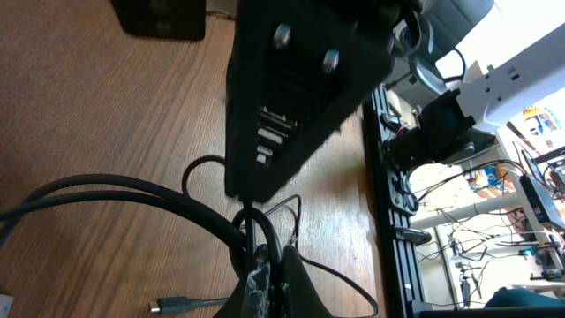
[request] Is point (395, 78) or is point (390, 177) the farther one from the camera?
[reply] point (395, 78)
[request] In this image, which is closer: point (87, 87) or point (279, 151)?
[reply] point (279, 151)
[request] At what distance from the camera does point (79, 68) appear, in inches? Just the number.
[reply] 9.7
